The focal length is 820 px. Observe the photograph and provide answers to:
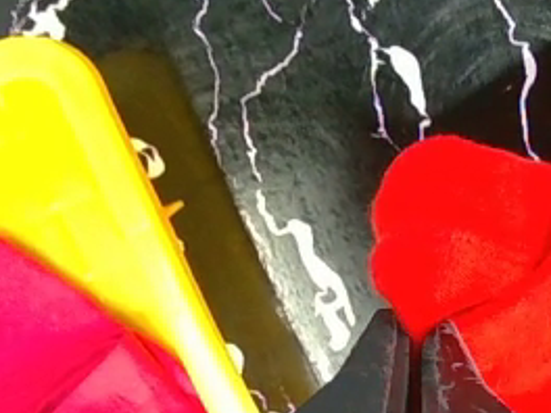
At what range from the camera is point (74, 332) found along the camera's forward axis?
0.308 metres

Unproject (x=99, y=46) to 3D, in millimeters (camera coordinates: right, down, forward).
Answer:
(-60, -55, 300)

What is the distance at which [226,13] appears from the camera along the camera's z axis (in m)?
0.295

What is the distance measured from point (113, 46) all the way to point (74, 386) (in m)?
0.118

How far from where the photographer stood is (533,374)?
25.2cm

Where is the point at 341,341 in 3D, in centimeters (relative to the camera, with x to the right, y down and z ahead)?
(2.5, 5.1, 31.0)

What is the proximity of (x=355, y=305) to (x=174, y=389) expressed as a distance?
0.235 feet

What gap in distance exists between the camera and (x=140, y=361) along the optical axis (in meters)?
0.295

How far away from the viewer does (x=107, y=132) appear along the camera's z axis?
0.241m

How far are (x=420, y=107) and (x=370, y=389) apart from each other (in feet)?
0.671

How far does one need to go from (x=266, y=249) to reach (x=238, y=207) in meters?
0.018

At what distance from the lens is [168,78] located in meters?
0.300

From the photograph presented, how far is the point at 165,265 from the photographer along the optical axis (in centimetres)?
24.6

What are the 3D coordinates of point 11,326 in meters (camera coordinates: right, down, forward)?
(-0.092, 0.043, 0.311)

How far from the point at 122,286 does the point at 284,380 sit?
0.227 feet

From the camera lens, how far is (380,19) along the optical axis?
29.1 centimetres

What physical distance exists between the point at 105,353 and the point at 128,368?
0.011 m

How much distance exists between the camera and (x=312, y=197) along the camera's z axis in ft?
0.992
